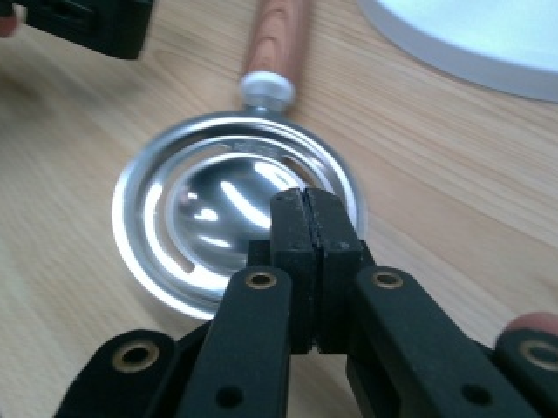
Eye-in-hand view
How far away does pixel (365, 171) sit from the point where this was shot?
Estimated at 12.9 centimeters.
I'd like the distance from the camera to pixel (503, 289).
Maybe 10.2 centimeters.
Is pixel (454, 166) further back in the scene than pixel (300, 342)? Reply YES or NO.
YES.
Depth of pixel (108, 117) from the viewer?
Close to 16.5 centimeters.
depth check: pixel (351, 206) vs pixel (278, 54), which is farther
Pixel (278, 54) is the farther one.
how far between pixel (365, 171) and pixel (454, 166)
It comes to 2.9 centimeters.
